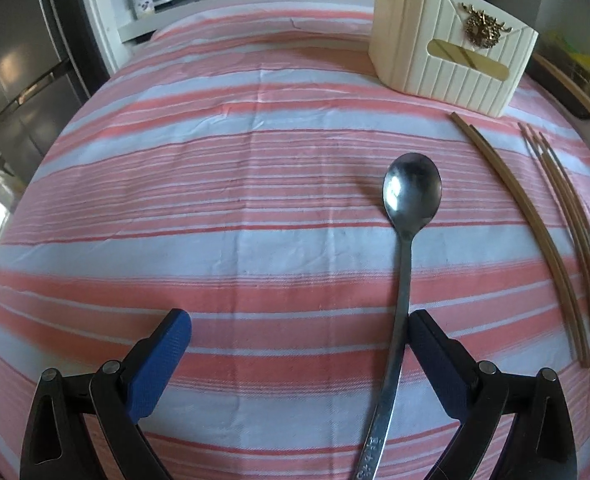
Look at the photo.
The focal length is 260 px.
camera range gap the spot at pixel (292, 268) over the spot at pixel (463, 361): 0.06 metres
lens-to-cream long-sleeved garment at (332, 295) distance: not in view
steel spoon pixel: (411, 190)
